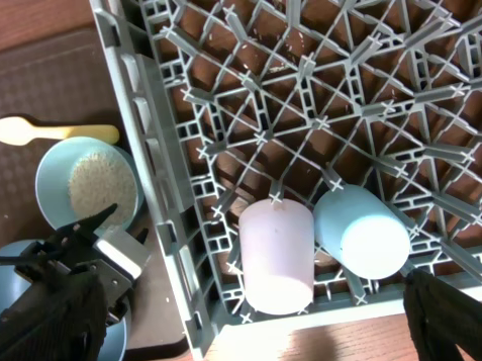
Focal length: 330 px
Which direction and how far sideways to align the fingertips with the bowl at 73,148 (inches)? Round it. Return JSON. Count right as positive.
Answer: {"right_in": -8}
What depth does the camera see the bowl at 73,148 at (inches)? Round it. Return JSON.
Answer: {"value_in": 14}
